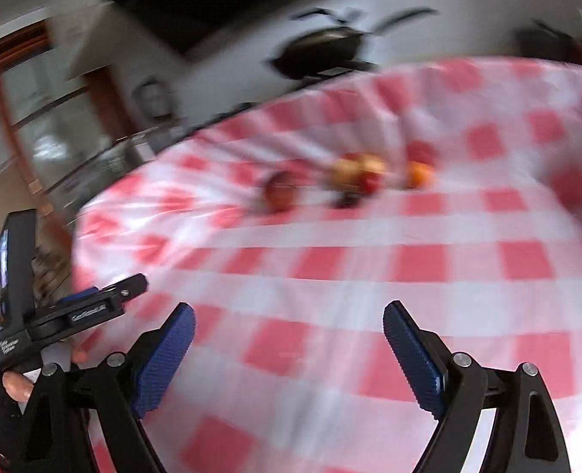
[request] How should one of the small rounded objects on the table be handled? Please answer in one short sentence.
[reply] Grasp it gently around its sides and lift it slowly so that it does not roll away.
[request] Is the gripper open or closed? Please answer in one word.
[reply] Open
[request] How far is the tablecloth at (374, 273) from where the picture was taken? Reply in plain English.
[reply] It's 9.9 in away.
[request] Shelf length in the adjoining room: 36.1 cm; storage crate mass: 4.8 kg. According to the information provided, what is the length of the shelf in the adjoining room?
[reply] 36.1 cm
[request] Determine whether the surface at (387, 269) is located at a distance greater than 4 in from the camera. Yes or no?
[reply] yes
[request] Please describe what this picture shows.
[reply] A gripper's jaws are positioned before a table covered with a red-and-white checked cloth, on which several small rounded objects lie, with blurred dark items in the background.
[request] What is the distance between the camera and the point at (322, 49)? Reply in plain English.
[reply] The depth is 20.6 in.
